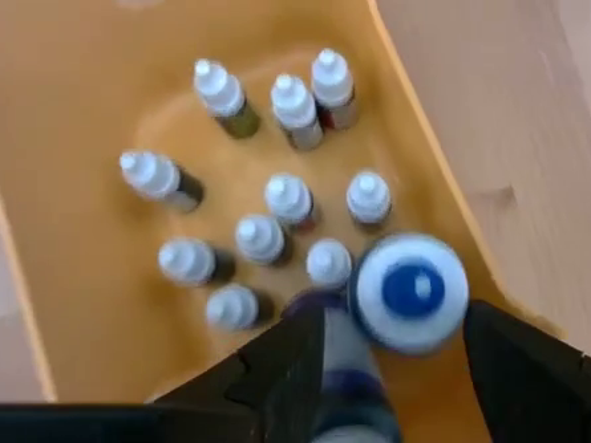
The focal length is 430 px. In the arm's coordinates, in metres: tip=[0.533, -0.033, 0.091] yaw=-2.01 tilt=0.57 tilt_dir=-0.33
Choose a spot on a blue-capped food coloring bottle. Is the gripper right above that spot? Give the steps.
Blue-capped food coloring bottle: at (408, 292)
Going straight down, the gripper lands at: (399, 318)
Offset right in the picture ≈ 0.002 m
Offset up in the picture ≈ 0.005 m
Picture right, in the arm's axes = (cos(yaw), sin(yaw)) = (cos(-2.01), sin(-2.01)) = (-0.425, -0.905)
Picture up, in the arm's axes = (-sin(yaw), cos(yaw)) = (0.905, -0.425)
Move = offset right · picture right + offset up · picture up = 0.002 · (-0.425, -0.905) + 0.005 · (0.905, -0.425) = (0.004, -0.004) m
Goal = tip + move = (0.533, -0.033) + (0.004, -0.004) = (0.537, -0.037) m
Distance to move = √(0.004² + (-0.004)²) = 0.006 m
Lined up (within 0.02 m)? 0.006 < 0.02, so yes
